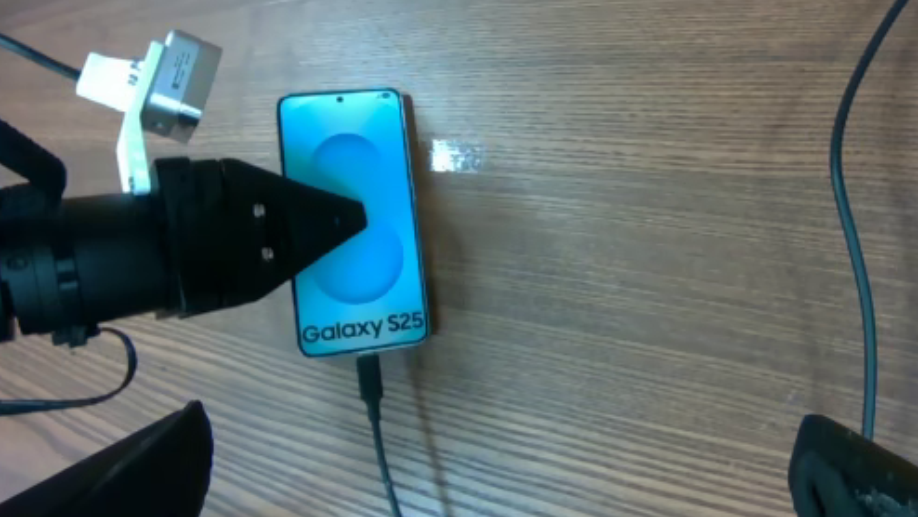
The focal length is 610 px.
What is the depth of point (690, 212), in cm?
27.9
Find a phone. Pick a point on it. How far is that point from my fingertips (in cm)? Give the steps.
Where the fingertips would meet: at (500, 443), depth ≈ 9.5 cm
Phone: at (361, 300), depth ≈ 31.4 cm
Forward = object depth − fingertip depth = 31.4 − 9.5 = 21.9 cm
Right of the fingertips ≈ -7.3 cm
Down from the fingertips ≈ 0.6 cm
Straight-line distance = √(forward² + right² + down²) = √(21.9² + (-7.3)² + 0.6²) = 23.1 cm
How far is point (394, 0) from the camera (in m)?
0.361
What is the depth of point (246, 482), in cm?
38.4
